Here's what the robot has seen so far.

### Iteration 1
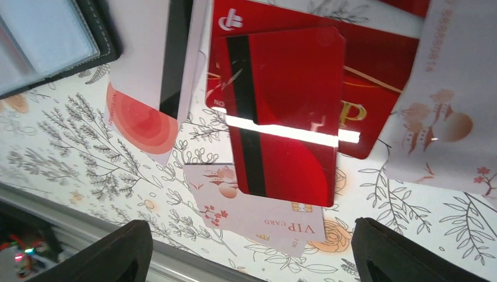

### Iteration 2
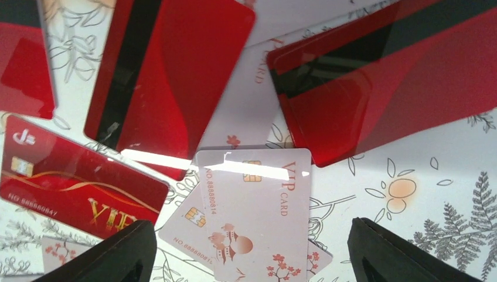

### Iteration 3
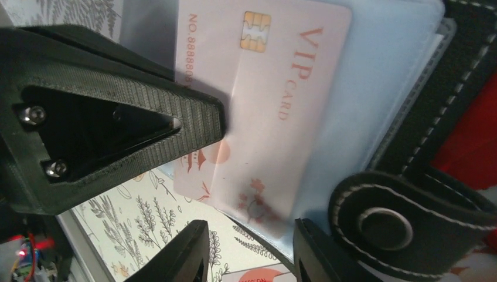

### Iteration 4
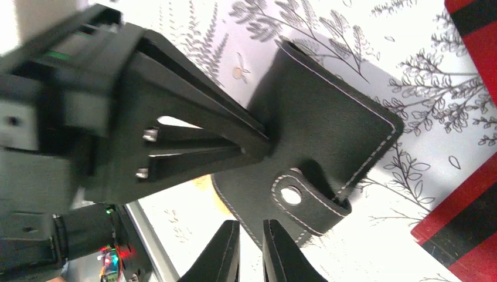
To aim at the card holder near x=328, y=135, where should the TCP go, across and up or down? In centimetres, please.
3.5 centimetres to the right / 2.4 centimetres up
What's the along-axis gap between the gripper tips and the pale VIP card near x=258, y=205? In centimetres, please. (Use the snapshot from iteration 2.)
3.2 centimetres
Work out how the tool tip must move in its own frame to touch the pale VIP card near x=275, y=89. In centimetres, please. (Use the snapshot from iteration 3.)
0.6 centimetres to the right / 5.1 centimetres up / 1.4 centimetres forward
